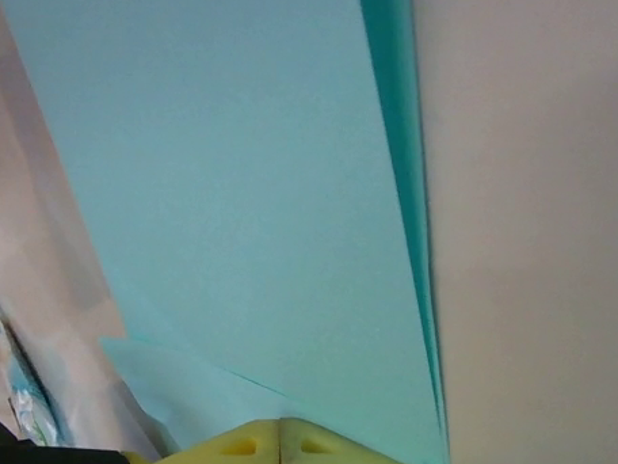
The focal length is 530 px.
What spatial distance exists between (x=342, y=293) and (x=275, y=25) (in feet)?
0.109

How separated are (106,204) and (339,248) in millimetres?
69

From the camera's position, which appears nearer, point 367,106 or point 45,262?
point 367,106

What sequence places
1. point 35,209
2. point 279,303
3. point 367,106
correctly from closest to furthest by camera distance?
point 367,106, point 279,303, point 35,209

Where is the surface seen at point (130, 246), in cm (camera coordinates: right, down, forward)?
(-3.9, 0.3, 11.3)

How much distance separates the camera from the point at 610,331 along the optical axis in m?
0.046

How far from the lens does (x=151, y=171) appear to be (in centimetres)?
9.5

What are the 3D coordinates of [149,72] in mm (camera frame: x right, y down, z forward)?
(-25, -25, 84)

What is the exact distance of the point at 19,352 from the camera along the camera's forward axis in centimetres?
37.0

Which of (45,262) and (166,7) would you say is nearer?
(166,7)

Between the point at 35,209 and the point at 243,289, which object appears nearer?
the point at 243,289

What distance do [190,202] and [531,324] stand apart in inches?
2.24

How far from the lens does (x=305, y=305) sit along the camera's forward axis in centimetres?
7.6

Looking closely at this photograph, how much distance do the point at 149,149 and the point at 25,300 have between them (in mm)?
245

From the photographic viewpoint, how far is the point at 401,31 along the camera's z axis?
0.051m

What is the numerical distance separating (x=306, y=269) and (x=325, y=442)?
0.093ft

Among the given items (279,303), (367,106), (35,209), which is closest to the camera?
(367,106)

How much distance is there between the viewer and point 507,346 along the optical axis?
0.176 feet

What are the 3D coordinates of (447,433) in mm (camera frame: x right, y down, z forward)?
(17, 24, 64)

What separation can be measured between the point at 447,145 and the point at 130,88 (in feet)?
0.198

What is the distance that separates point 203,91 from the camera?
7.5cm

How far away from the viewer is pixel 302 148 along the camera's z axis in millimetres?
65

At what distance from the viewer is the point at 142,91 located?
0.087 m
